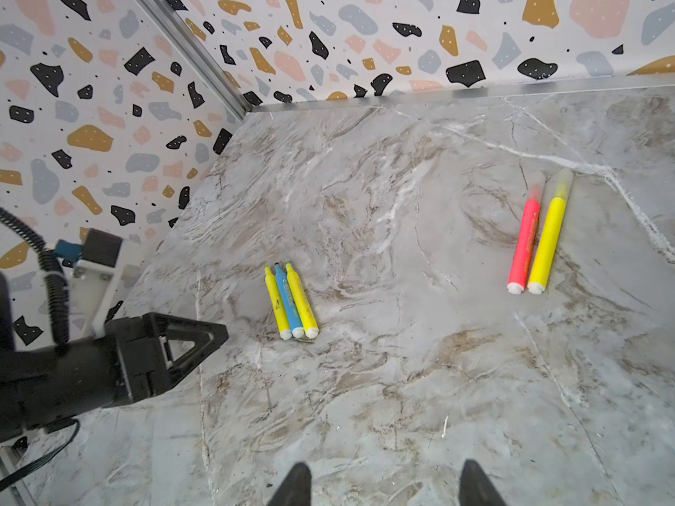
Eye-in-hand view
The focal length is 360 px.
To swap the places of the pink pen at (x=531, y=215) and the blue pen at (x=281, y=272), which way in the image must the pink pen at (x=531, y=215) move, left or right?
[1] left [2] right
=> 1
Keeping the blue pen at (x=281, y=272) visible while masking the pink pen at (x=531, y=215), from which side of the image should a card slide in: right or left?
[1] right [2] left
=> 1
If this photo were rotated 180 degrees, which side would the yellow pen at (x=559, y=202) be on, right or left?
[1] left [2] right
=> 1
